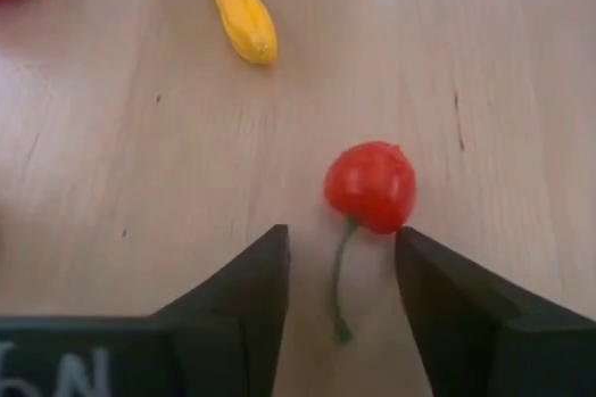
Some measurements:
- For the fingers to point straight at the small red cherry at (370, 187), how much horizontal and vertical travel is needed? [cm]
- 0.7 centimetres right and 2.3 centimetres up.
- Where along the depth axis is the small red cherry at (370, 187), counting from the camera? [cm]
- Roughly 9.6 centimetres from the viewpoint.
